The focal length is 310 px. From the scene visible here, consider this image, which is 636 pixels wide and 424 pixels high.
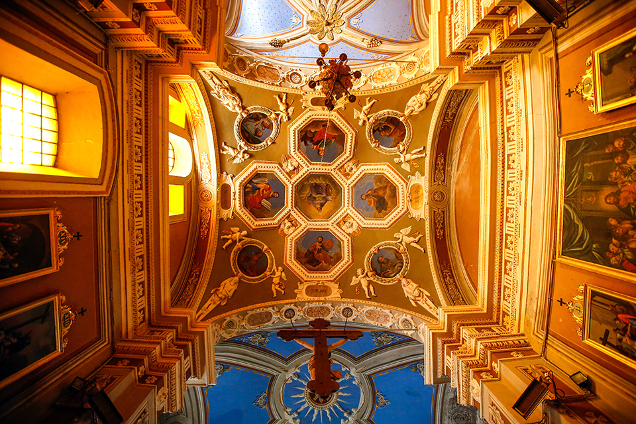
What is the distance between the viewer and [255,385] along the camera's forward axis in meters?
11.5

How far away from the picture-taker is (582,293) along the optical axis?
17.6ft

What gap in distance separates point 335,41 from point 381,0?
1.72m

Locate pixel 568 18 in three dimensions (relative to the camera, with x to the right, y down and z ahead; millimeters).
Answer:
(4190, -3227, 5129)

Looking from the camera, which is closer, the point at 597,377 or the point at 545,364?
the point at 597,377

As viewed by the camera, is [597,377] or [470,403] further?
[470,403]

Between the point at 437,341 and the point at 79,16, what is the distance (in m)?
10.3

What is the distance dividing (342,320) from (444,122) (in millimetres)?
7570

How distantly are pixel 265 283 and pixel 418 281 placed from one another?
17.3 ft

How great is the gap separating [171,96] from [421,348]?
11867 millimetres

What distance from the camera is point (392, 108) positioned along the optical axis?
10359 millimetres

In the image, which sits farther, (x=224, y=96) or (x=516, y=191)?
(x=224, y=96)

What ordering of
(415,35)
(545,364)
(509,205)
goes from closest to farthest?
(545,364) < (509,205) < (415,35)

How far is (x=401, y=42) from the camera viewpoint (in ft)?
31.4

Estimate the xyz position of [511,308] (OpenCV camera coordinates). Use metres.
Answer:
(4.58, 2.28, 7.26)

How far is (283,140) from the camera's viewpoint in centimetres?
1096

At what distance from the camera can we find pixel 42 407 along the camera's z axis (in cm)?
463

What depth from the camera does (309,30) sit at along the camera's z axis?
379 inches

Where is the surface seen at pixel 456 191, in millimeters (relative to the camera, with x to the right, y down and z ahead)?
(4673, -706, 10383)

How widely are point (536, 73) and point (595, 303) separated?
430 cm

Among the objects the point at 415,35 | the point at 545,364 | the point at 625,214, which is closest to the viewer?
the point at 625,214

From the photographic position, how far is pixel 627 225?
449 centimetres

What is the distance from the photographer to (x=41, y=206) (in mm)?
4723
